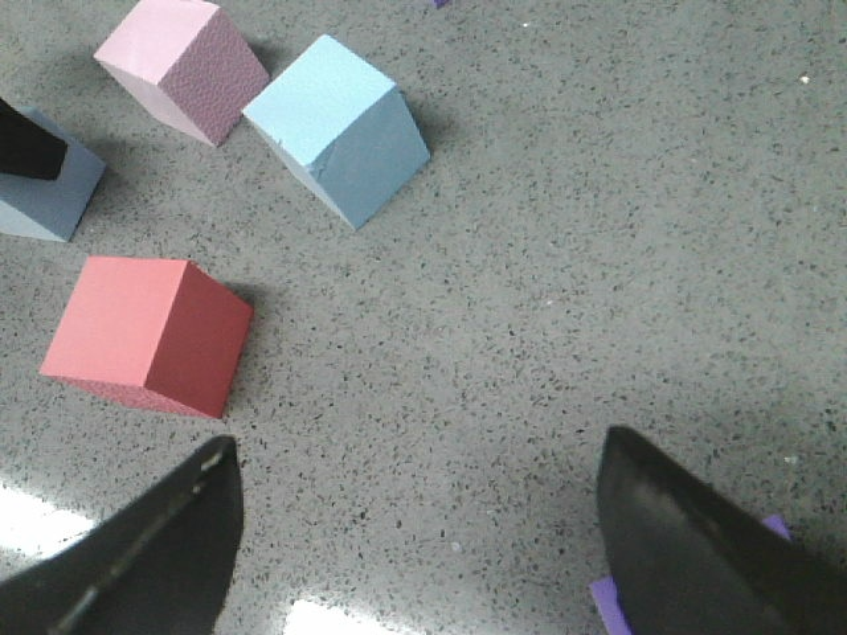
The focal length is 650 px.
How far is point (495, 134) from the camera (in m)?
0.357
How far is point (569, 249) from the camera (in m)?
0.317
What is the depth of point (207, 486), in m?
0.098
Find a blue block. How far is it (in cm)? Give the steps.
Pixel: (336, 119)
Opposite edges: (286, 70), (401, 185)
Span in pixels = √((401 − 286)² + (185 − 70)²) = 163 px
Physical span ≈ 8.2 cm
Depth = focal length × physical span / span in pixels = 650 × 8.2 / 163 = 32.7 cm
